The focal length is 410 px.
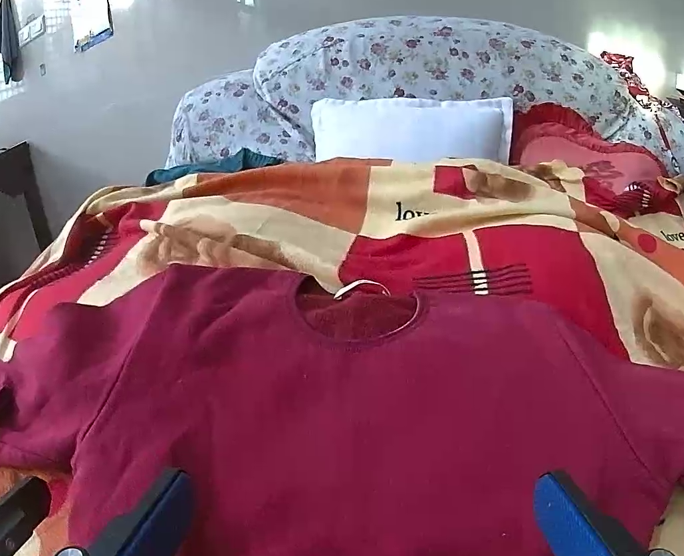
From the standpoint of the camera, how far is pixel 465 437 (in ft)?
0.667

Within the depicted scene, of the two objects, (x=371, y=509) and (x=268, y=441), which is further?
(x=268, y=441)

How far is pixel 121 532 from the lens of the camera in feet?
0.226

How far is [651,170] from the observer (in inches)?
25.34

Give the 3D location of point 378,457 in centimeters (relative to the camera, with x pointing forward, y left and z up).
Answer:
(20.3, -1.9, -9.6)

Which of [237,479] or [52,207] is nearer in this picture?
[237,479]

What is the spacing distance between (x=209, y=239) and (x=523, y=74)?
758 mm

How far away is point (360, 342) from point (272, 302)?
0.077 m

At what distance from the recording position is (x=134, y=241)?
43.8 centimetres

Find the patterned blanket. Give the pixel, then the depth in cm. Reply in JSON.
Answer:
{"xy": [540, 240], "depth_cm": 38.6}

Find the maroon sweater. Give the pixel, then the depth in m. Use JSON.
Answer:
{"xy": [373, 425], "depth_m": 0.219}

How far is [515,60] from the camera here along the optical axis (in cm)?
76.2

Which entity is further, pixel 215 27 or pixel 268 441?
pixel 215 27

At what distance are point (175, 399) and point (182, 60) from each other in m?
1.273

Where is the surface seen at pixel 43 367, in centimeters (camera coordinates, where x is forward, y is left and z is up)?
(25.3, 23.6, -5.7)

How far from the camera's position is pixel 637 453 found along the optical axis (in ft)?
0.527

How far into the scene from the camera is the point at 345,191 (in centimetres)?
51.4

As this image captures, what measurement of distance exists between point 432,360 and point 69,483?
272 mm

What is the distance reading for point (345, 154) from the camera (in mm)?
778
